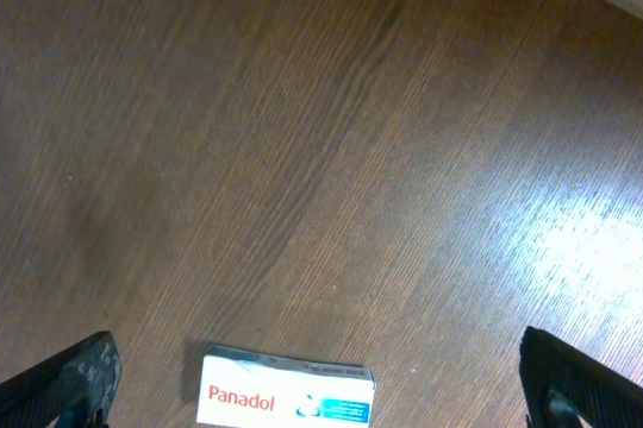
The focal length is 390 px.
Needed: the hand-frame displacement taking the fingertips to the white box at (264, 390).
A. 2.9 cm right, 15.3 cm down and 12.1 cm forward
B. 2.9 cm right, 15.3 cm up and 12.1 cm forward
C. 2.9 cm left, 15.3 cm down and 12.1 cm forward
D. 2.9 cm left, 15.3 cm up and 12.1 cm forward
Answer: C
